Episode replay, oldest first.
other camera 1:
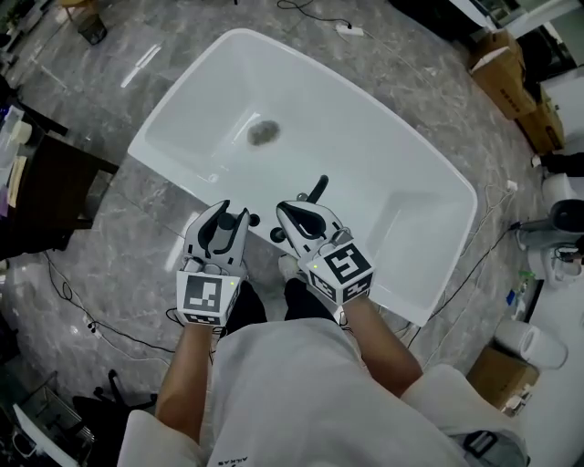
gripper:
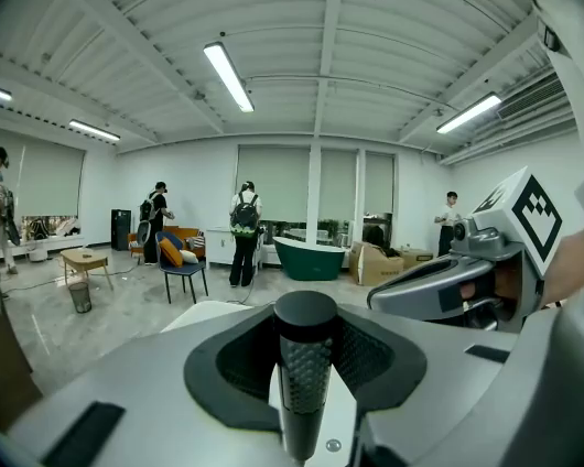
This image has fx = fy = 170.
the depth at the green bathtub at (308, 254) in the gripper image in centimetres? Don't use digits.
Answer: two hundred fifty-two centimetres
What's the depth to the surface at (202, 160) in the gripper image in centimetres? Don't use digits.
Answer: three hundred twenty-two centimetres
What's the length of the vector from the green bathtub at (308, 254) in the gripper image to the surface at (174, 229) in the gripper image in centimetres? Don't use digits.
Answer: two hundred sixty-six centimetres
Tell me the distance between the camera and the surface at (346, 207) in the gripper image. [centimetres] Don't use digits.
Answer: three hundred twenty-seven centimetres
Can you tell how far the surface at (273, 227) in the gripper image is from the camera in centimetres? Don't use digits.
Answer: three hundred forty-four centimetres
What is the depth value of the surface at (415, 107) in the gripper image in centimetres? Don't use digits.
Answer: one hundred seventy-seven centimetres
